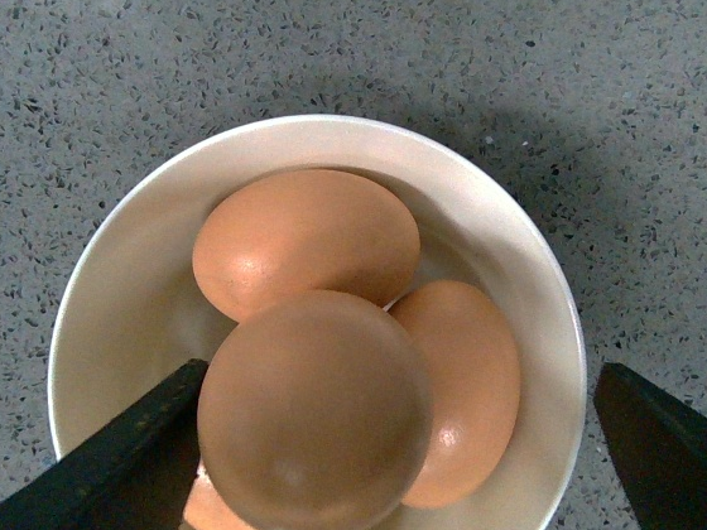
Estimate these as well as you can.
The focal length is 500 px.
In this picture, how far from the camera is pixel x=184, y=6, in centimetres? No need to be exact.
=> Estimated at 16 centimetres.
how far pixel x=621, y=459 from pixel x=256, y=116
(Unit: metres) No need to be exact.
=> I get 0.13 metres.
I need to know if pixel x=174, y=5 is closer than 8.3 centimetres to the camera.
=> no
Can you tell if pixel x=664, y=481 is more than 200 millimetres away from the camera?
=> no
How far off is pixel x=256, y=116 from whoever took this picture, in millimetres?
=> I'd estimate 159 millimetres.
